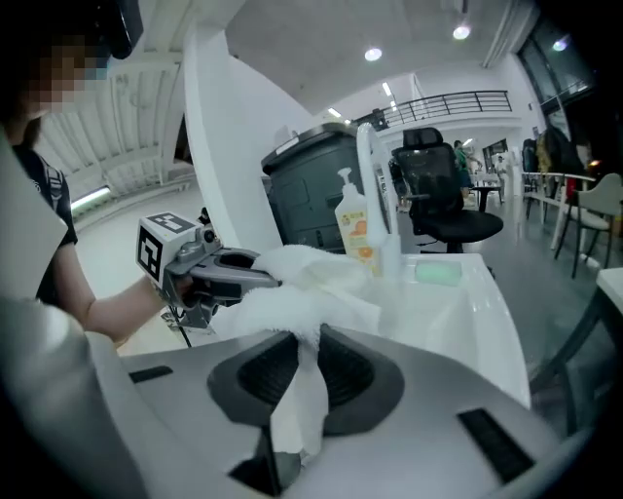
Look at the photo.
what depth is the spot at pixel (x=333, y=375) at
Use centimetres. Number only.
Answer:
8.7
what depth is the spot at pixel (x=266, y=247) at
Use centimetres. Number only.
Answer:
73.6
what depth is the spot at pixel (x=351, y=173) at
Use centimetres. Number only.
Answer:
56.3
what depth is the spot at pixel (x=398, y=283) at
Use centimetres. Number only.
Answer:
36.5
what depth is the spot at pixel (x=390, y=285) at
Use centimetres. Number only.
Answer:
38.1
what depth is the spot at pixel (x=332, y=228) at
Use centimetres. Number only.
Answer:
68.3
